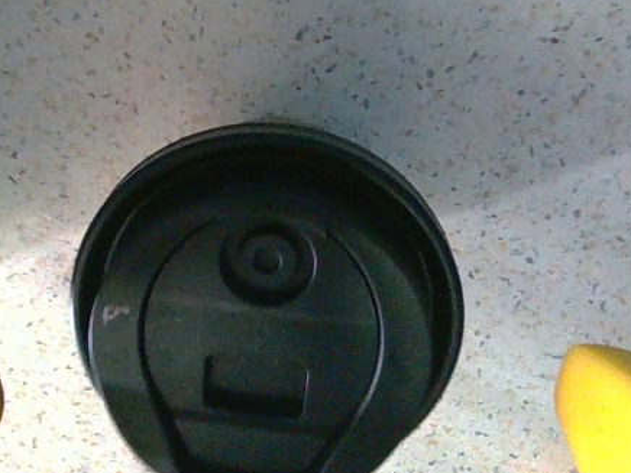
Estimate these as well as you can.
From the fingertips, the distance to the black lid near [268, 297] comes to 22 millimeters.
